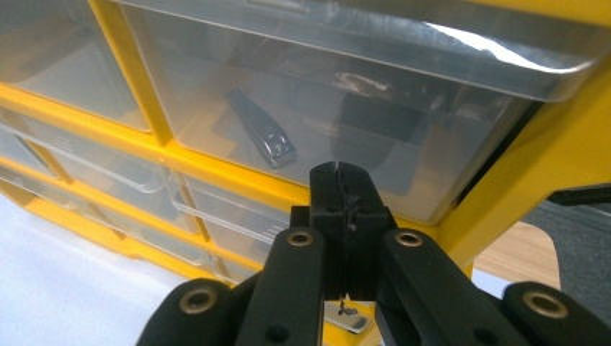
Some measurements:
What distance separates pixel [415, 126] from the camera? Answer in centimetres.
~9.2 cm.
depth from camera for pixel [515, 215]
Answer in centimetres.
~8.6 cm.
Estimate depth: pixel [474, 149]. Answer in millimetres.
~90 mm.
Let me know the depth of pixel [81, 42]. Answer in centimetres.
~11.3 cm.
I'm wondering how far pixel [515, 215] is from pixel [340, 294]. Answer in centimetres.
~5.3 cm.
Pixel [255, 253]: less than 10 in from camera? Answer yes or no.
Yes.
